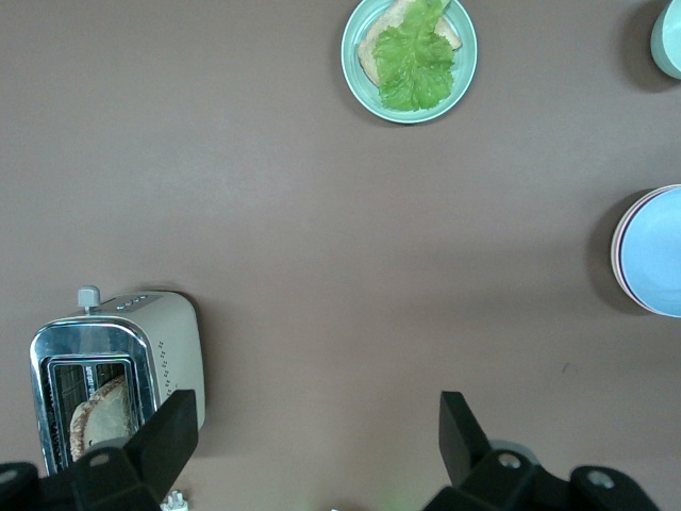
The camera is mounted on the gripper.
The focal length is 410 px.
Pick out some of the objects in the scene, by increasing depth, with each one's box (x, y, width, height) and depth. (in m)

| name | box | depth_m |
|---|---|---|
| bread slice | [69, 376, 64, 85] | 0.507 |
| silver toaster | [30, 286, 175, 189] | 0.528 |
| bread slice | [358, 0, 104, 86] | 0.600 |
| green lettuce leaf | [373, 0, 80, 111] | 0.603 |
| mint green plate | [342, 0, 136, 123] | 0.618 |
| blue plate | [611, 184, 70, 126] | 0.623 |
| blue plate | [620, 188, 61, 129] | 0.641 |

